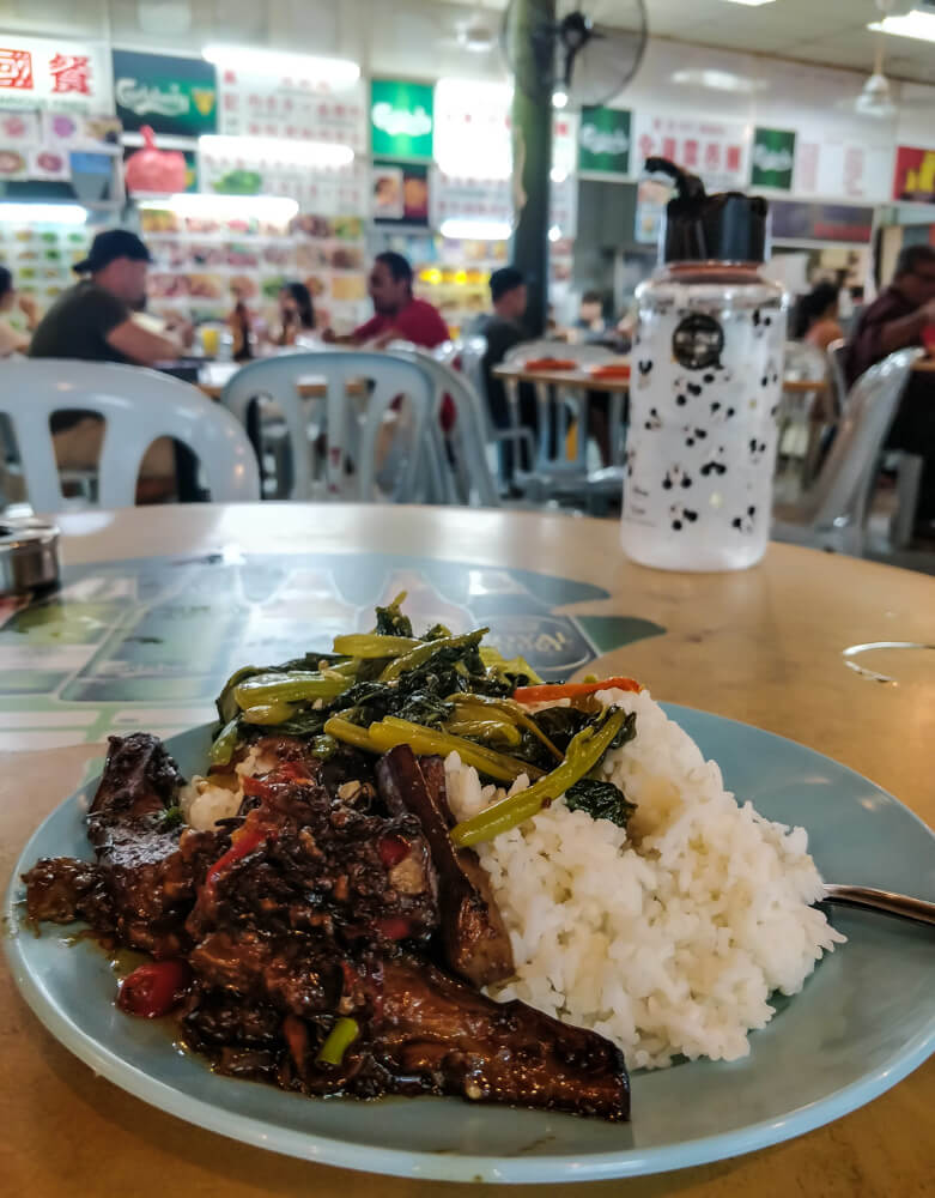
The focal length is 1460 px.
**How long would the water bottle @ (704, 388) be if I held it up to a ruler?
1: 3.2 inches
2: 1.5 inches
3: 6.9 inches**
3

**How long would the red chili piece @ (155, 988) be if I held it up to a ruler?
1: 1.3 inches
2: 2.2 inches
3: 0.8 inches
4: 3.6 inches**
3

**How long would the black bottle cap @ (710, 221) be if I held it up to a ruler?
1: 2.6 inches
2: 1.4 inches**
1

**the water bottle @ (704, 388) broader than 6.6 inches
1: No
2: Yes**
1

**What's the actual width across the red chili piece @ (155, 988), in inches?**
0.5 inches

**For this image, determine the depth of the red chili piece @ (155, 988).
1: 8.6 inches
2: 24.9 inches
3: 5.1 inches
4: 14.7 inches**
4

